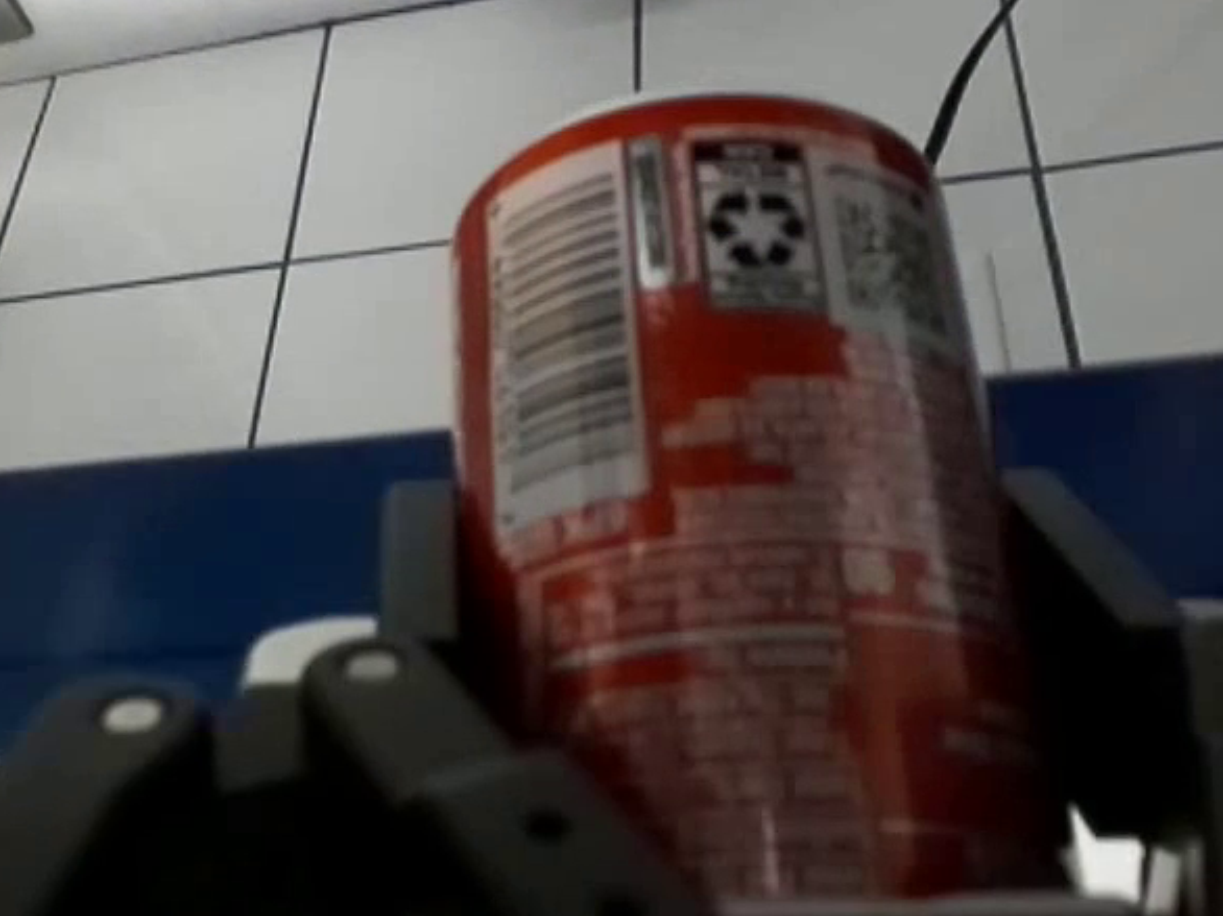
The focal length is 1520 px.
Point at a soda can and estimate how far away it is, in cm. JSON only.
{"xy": [762, 564], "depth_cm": 13.1}
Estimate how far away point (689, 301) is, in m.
0.14
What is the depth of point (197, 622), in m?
0.33
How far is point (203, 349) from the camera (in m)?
0.87
